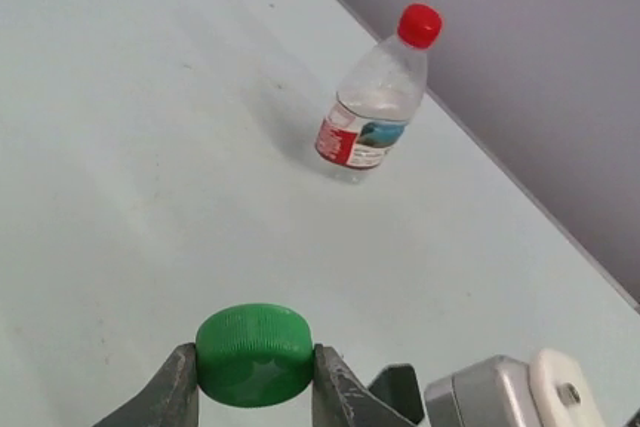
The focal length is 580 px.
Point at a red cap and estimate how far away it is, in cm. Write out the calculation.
Position in the image: (420, 24)
Opposite edges: (410, 45), (429, 7)
Span in pixels = sqrt((429 - 410)**2 + (45 - 7)**2) = 42 px
Physical span ~ 3.1 cm
Depth = focal length * physical span / span in pixels = 580 * 3.1 / 42 = 42.8 cm
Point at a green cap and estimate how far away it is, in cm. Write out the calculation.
Position in the image: (255, 346)
Opposite edges: (197, 355), (313, 355)
Span in pixels = 313 - 197 = 116 px
Physical span ~ 2.8 cm
Depth = focal length * physical span / span in pixels = 580 * 2.8 / 116 = 14.0 cm
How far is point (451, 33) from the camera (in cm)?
69.4
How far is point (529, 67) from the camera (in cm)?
64.0
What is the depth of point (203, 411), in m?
0.417
